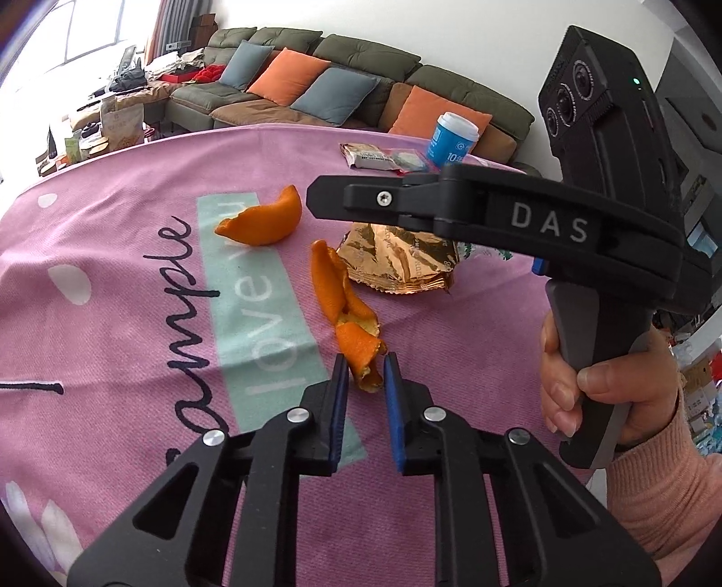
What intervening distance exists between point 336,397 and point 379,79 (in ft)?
5.213

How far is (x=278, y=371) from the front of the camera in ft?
0.380

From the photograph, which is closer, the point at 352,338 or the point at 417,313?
the point at 352,338

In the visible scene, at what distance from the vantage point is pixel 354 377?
12.4cm

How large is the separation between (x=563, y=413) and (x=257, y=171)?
10.50 inches

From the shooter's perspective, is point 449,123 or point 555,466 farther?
point 449,123

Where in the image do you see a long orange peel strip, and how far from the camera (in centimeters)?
(335, 289), 14.0 centimeters

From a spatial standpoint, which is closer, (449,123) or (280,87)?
(449,123)

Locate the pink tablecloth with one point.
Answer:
[113,316]

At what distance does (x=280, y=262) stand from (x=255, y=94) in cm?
182.7

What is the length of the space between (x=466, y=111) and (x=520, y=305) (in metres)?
1.219

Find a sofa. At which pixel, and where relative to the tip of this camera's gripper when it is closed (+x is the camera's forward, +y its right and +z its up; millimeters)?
(361,68), offset (1099, -24, 1319)

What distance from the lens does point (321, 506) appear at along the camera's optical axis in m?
0.083

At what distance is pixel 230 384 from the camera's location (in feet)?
0.342

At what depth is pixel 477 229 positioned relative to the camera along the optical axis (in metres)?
0.062

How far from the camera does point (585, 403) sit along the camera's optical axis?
0.090m

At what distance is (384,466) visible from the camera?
4.02 inches

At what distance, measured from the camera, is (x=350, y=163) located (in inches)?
10.03

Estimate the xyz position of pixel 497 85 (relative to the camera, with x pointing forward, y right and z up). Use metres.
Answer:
(1.099, 0.731, 1.142)

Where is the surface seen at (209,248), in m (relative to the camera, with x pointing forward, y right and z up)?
(0.145, -0.093, 0.025)
